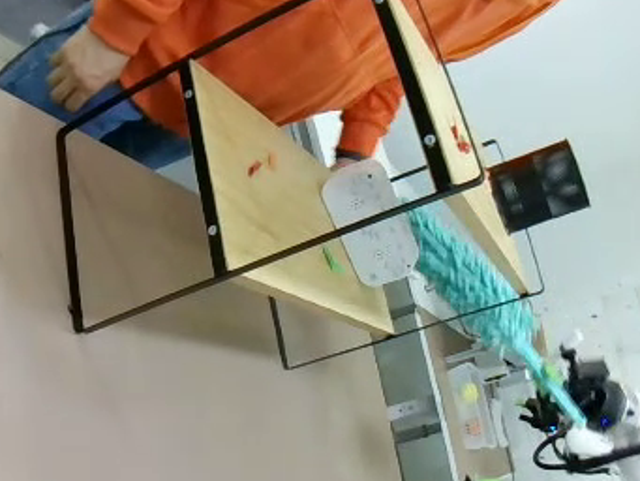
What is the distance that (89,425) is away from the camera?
19.96 inches

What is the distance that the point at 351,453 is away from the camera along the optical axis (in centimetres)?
99.1

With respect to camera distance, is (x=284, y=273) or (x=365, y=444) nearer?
(x=284, y=273)

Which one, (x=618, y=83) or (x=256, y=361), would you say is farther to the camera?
(x=618, y=83)

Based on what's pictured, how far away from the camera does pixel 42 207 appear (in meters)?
0.56

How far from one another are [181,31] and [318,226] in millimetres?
250

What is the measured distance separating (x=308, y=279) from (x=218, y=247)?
155 mm

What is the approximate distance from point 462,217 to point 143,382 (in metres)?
0.32

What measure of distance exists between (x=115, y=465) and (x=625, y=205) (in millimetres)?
2935

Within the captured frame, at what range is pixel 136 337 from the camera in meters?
0.61

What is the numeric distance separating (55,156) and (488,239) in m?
0.40

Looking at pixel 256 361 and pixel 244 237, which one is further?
pixel 256 361

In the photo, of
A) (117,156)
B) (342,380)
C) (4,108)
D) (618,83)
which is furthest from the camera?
(618,83)

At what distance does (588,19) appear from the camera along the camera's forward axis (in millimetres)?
2308

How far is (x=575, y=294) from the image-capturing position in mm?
2874

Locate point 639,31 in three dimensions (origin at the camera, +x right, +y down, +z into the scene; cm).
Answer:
(123.1, -83.3, 235.8)

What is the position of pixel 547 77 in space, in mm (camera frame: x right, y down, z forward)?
(895, -653, 2540)

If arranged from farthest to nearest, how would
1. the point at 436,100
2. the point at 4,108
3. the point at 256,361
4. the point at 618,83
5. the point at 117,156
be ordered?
the point at 618,83, the point at 256,361, the point at 117,156, the point at 4,108, the point at 436,100

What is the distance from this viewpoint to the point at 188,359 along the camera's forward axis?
68.1cm

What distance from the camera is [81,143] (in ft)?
2.13

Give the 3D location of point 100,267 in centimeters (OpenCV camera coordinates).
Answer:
(-20.1, 2.2, 60.0)

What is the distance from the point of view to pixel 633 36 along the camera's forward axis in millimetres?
2388

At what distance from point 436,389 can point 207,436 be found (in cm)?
116.2
